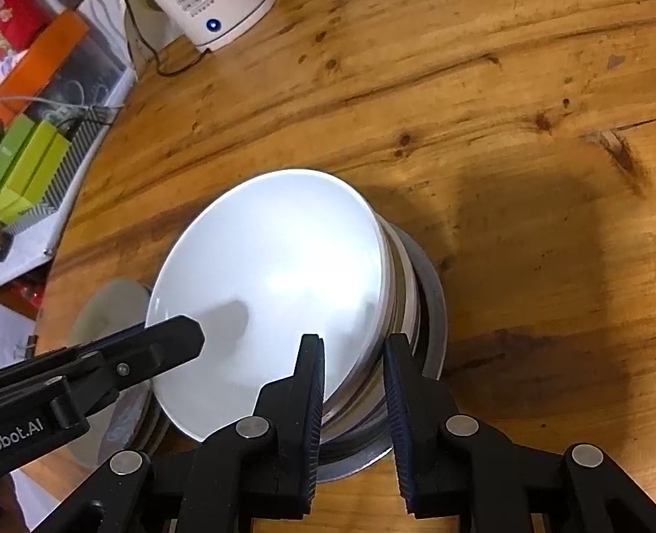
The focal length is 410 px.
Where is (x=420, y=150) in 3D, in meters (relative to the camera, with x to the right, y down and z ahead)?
(0.058, -0.073, 0.248)

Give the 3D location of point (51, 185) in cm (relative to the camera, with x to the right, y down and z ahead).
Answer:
(-47.3, -12.9, 57.8)

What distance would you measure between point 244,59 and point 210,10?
0.111 meters

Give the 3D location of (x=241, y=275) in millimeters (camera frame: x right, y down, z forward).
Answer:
(-41, 5, 193)

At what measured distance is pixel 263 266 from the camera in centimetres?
19.2

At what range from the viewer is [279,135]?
0.332 metres

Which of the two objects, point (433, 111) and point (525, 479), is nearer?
point (525, 479)

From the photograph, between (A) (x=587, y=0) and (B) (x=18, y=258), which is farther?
(B) (x=18, y=258)

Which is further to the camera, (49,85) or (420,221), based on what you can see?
(49,85)

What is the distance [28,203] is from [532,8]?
776 millimetres

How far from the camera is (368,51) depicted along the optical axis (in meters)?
0.327

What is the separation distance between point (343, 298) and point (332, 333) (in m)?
0.015

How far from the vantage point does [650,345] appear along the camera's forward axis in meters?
0.136

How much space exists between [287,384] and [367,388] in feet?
0.144

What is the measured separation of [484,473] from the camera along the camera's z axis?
0.064m

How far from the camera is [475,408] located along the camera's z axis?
16.8 cm

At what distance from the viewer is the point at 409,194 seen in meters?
0.238

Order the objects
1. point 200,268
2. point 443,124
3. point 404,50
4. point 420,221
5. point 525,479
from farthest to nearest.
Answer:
1. point 404,50
2. point 443,124
3. point 420,221
4. point 200,268
5. point 525,479

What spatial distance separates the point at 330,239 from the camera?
0.570ft

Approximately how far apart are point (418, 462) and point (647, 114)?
23.1cm

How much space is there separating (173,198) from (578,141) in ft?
1.136

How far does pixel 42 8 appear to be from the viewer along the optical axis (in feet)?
1.957

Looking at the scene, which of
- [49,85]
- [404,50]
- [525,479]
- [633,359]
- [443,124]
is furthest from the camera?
[49,85]
